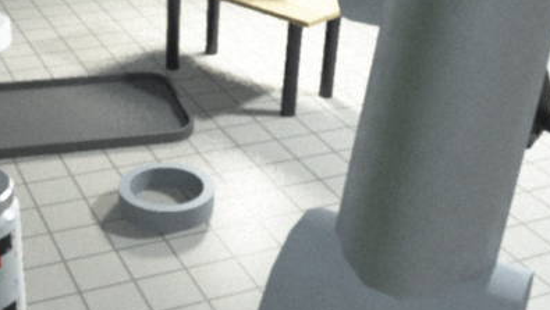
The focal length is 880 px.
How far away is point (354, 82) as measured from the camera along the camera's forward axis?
1.21 metres

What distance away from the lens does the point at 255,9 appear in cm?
107.3

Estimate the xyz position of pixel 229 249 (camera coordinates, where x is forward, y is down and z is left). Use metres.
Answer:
(0.840, 0.090, 0.044)

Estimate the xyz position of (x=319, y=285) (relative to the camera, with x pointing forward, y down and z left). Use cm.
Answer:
(43.2, 6.3, -2.1)

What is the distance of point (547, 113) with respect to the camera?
0.70 metres

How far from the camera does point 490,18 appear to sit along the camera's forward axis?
0.40m

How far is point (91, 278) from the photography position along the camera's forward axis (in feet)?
2.57

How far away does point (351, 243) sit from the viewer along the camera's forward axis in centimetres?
43.6

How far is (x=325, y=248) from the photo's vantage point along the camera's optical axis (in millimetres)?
444

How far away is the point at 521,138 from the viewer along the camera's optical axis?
16.61 inches

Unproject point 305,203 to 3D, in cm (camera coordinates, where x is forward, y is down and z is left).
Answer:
(92.5, 5.0, -3.1)

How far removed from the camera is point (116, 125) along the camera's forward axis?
1.04 m
